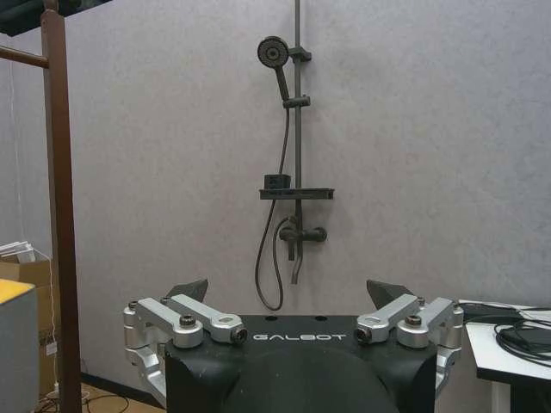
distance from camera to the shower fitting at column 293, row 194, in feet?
Approximately 4.2 ft.
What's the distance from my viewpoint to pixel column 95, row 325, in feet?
Estimated at 6.4 ft.
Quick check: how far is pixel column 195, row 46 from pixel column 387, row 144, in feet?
About 3.3 ft.
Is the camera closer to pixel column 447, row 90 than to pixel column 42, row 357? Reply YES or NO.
YES
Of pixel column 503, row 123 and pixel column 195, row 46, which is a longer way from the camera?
Farther: pixel column 195, row 46
